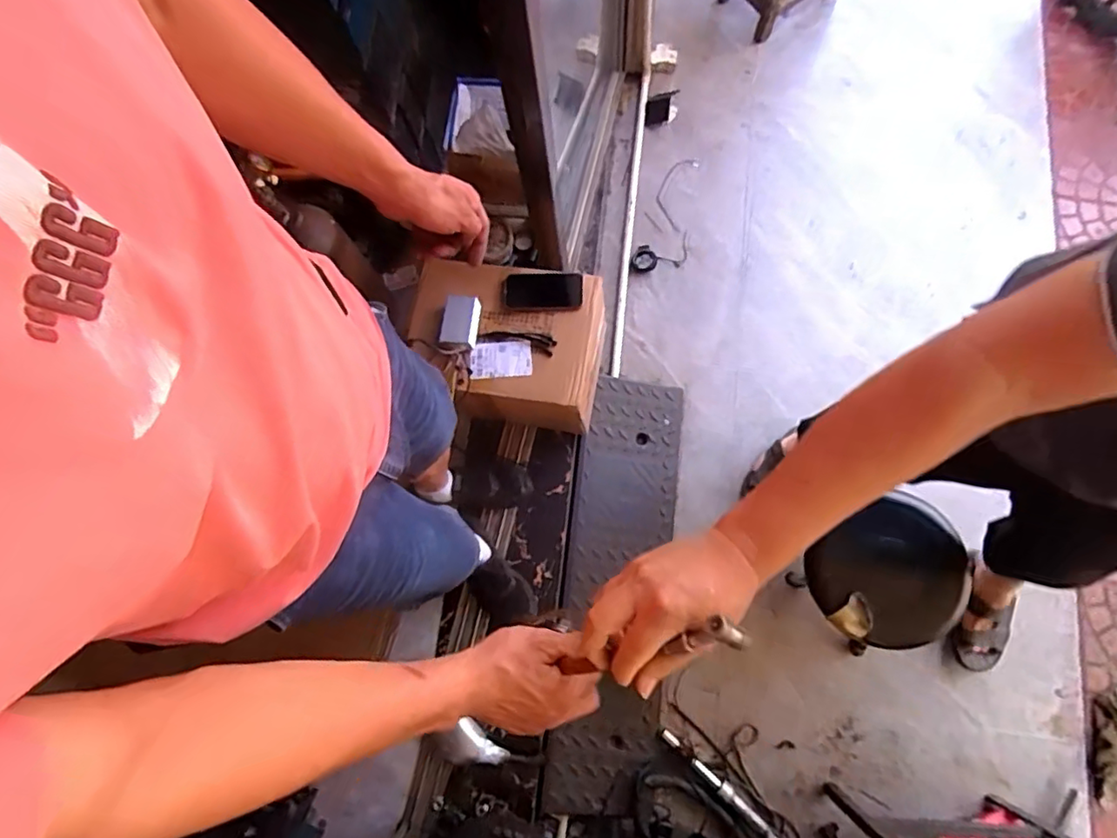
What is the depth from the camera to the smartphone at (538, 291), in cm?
123.7
